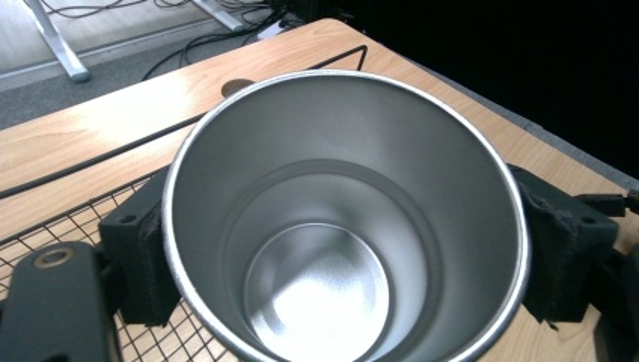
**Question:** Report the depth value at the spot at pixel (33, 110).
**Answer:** It's roughly 46.8 inches from the lens.

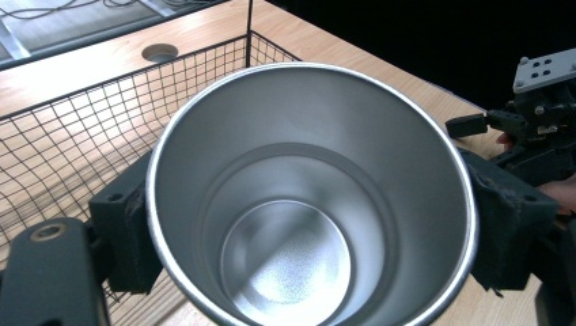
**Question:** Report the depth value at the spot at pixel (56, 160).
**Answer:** It's roughly 11.2 inches from the lens.

